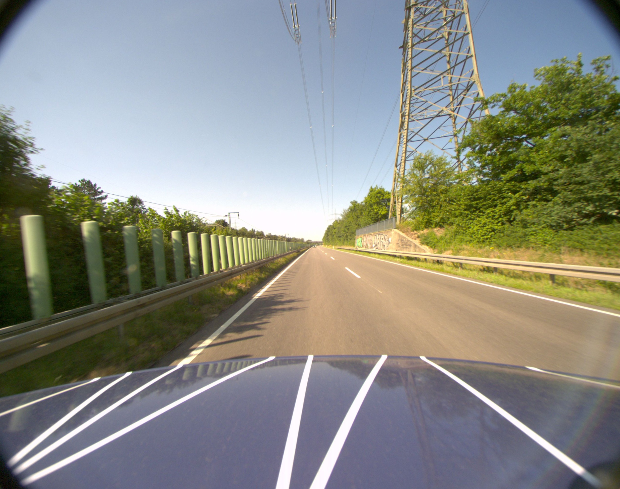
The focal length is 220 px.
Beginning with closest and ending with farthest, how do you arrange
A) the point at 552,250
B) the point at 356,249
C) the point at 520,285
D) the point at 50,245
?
the point at 50,245 → the point at 520,285 → the point at 552,250 → the point at 356,249

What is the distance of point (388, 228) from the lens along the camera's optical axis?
2150 centimetres

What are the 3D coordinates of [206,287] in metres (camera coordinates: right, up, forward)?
(-2.83, -1.09, 5.87)

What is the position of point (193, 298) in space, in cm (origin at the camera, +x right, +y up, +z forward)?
(-276, -122, 513)

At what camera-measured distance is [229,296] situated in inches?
284

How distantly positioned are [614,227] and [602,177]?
6.40 feet

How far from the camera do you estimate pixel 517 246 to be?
11048 millimetres

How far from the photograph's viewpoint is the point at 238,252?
910 centimetres

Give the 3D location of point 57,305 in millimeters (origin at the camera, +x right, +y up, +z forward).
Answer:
(-5389, -1244, 4631)

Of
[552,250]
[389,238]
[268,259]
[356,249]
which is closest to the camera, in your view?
[552,250]

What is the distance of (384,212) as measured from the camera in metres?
36.5

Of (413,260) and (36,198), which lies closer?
(36,198)

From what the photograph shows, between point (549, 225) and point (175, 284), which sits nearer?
point (175, 284)

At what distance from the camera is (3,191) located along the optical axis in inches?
152

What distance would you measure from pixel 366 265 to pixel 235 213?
2434 cm

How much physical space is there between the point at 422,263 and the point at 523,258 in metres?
4.93

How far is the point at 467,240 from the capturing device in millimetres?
14635

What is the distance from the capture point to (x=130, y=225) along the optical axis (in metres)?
7.49

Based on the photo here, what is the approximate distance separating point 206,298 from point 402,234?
16.7 metres

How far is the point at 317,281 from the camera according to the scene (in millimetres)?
9819

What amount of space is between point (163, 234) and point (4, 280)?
5.69 meters

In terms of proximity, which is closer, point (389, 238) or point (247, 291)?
point (247, 291)

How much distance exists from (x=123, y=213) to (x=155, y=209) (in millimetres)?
57023
